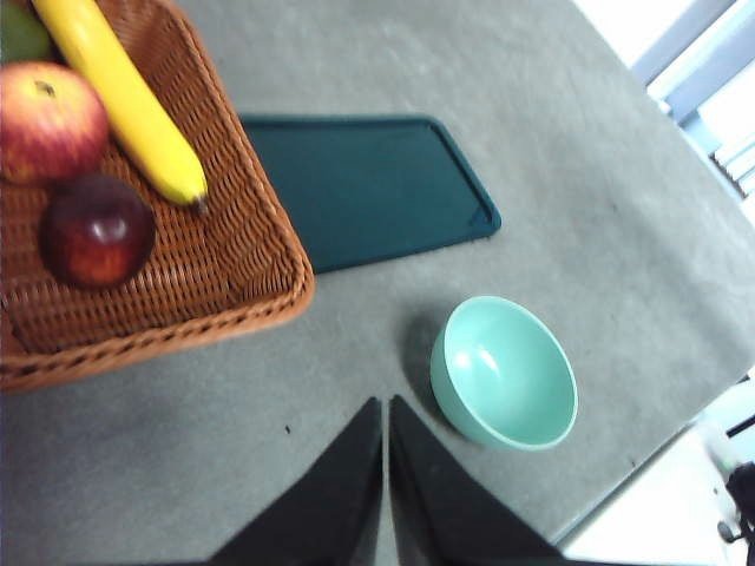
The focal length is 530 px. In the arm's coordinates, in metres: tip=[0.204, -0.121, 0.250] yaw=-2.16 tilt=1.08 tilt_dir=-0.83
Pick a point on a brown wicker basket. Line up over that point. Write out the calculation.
Brown wicker basket: at (248, 267)
Going straight down, the gripper lands: below the image
Error right in the image ≈ -0.020 m
Error up in the image ≈ 0.184 m
Image right, in the arm's axes = (cos(yaw), sin(yaw)) = (cos(-2.16), sin(-2.16)) = (-0.556, -0.831)
Image up, in the arm's axes = (-sin(yaw), cos(yaw)) = (0.831, -0.556)
Move = error right × image right + error up × image up = -0.020 × (-0.556, -0.831) + 0.184 × (0.831, -0.556) = (0.164, -0.086) m
Goal = tip + move = (0.204, -0.121) + (0.164, -0.086) = (0.368, -0.207) m
Distance to move = √(0.164² + (-0.086)²) = 0.185 m
Lined up before moving (within 0.02 m)? 0.185 ≥ 0.02, so no
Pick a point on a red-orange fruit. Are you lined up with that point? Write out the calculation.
Red-orange fruit: at (46, 119)
Going straight down, the gripper lands: below the image
Error right in the image ≈ -0.148 m
Error up in the image ≈ 0.208 m
Image right, in the arm's axes = (cos(yaw), sin(yaw)) = (cos(-2.16), sin(-2.16)) = (-0.556, -0.831)
Image up, in the arm's axes = (-sin(yaw), cos(yaw)) = (0.831, -0.556)
Move = error right × image right + error up × image up = -0.148 × (-0.556, -0.831) + 0.208 × (0.831, -0.556) = (0.255, 0.007) m
Goal = tip + move = (0.204, -0.121) + (0.255, 0.007) = (0.459, -0.114) m
Distance to move = √(0.255² + 0.007²) = 0.255 m
Lined up (within 0.02 m)? 0.255 ≥ 0.02, so no
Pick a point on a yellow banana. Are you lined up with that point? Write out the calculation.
Yellow banana: at (124, 99)
Going straight down, the gripper lands: below the image
Error right in the image ≈ -0.123 m
Error up in the image ≈ 0.269 m
Image right, in the arm's axes = (cos(yaw), sin(yaw)) = (cos(-2.16), sin(-2.16)) = (-0.556, -0.831)
Image up, in the arm's axes = (-sin(yaw), cos(yaw)) = (0.831, -0.556)
Move = error right × image right + error up × image up = -0.123 × (-0.556, -0.831) + 0.269 × (0.831, -0.556) = (0.292, -0.047) m
Goal = tip + move = (0.204, -0.121) + (0.292, -0.047) = (0.496, -0.168) m
Distance to move = √(0.292² + (-0.047)²) = 0.296 m
Lined up (within 0.02 m)? 0.296 ≥ 0.02, so no
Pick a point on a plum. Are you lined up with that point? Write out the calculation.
Plum: at (97, 231)
Going straight down, the gripper lands: below the image
Error right in the image ≈ -0.104 m
Error up in the image ≈ 0.150 m
Image right, in the arm's axes = (cos(yaw), sin(yaw)) = (cos(-2.16), sin(-2.16)) = (-0.556, -0.831)
Image up, in the arm's axes = (-sin(yaw), cos(yaw)) = (0.831, -0.556)
Move = error right × image right + error up × image up = -0.104 × (-0.556, -0.831) + 0.150 × (0.831, -0.556) = (0.182, 0.003) m
Goal = tip + move = (0.204, -0.121) + (0.182, 0.003) = (0.386, -0.118) m
Distance to move = √(0.182² + 0.003²) = 0.182 m
Lined up (within 0.02 m)? 0.182 ≥ 0.02, so no
